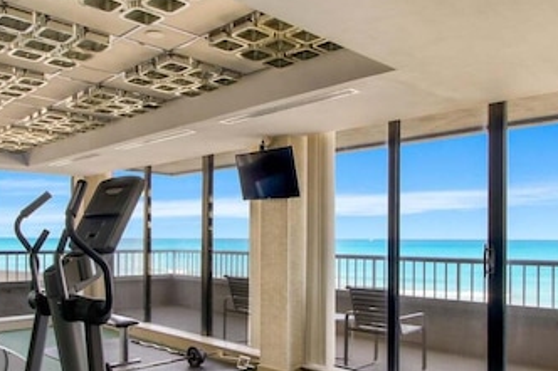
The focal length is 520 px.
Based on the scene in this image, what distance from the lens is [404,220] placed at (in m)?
4.93

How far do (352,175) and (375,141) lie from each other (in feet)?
10.6

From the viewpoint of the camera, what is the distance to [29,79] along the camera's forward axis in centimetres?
415

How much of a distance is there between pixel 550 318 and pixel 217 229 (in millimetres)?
4092

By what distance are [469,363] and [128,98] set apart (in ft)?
15.1

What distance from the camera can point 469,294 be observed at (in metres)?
6.42

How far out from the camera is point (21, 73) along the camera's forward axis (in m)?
4.04

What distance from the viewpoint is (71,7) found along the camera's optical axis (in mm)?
2970

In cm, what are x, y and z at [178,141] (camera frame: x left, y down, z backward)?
(112, -48, -578)

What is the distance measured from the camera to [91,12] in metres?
3.02

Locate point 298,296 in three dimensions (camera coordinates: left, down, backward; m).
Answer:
(-0.19, 1.12, -5.22)

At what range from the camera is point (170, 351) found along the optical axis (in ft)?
21.0

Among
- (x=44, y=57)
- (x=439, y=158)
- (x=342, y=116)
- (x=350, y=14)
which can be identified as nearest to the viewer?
(x=350, y=14)

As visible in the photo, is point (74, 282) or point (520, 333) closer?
point (74, 282)

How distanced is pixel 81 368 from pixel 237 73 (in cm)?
253

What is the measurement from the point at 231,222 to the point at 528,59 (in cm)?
557

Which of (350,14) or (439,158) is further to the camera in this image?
(439,158)

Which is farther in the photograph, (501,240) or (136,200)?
(501,240)

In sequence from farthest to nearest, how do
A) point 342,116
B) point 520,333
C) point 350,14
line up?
1. point 520,333
2. point 342,116
3. point 350,14

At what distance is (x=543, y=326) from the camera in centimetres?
563

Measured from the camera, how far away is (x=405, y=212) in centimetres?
490

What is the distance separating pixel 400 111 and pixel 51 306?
3.00 meters

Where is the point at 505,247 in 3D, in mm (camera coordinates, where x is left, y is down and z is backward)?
(-1760, 492, -4117)
